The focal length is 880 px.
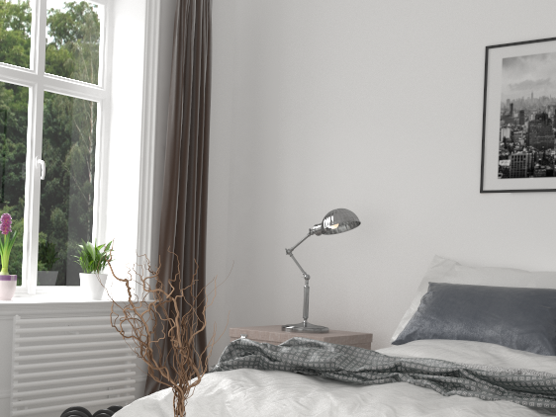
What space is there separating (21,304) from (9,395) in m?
0.49

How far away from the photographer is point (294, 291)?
5634 mm

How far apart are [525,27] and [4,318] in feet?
10.4

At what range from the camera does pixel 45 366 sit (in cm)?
456

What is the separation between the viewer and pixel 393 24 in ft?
17.6

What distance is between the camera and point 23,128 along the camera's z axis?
16.5 ft

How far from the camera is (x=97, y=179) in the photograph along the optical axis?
5489 mm

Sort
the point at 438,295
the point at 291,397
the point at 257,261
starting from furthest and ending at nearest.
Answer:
the point at 257,261 → the point at 438,295 → the point at 291,397

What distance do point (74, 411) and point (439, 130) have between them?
101 inches

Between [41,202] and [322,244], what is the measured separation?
1.75 metres

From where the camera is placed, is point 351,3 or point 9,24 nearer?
point 9,24

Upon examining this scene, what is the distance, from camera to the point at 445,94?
5.12 m

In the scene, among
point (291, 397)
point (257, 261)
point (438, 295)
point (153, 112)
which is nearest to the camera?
point (291, 397)

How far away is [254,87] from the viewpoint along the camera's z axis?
5939mm

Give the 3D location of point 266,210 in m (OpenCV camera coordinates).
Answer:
(-0.08, 0.02, 5.81)

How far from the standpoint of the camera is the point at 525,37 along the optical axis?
16.0ft

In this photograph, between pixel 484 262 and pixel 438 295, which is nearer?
pixel 438 295

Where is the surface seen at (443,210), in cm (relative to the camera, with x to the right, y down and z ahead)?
(94, 2, 507)

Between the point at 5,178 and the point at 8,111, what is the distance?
385mm

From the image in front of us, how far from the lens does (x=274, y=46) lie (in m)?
5.87

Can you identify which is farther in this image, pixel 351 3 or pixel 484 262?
pixel 351 3

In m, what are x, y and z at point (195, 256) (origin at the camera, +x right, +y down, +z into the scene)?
(-0.53, 0.30, 5.54)

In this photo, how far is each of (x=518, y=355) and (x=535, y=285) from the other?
617 mm
